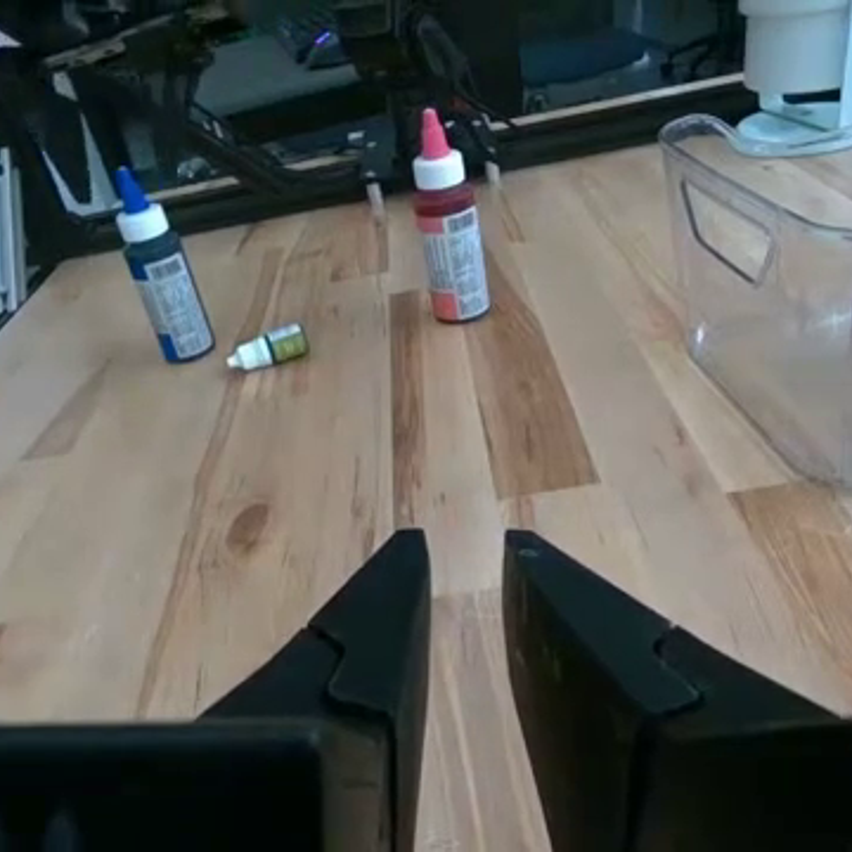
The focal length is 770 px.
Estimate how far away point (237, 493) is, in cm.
36.4
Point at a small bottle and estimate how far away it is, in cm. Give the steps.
Pixel: (446, 197)
Opposite edges: (429, 109), (464, 321)
Span in the image = sqrt((464 - 429)^2 + (321 - 109)^2) = 215 px
Real span: about 12.1 cm
Depth = focal length * real span / span in the image = 770 * 12.1 / 215 = 43.3 cm
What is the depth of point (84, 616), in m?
0.313
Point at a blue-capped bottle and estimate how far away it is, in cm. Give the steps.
Pixel: (157, 256)
Opposite edges: (121, 168), (195, 358)
Span in the image = sqrt((195 - 121)^2 + (358 - 168)^2) = 204 px
Real span: about 12.0 cm
Depth = focal length * real span / span in the image = 770 * 12.0 / 204 = 45.3 cm
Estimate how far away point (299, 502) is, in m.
0.348
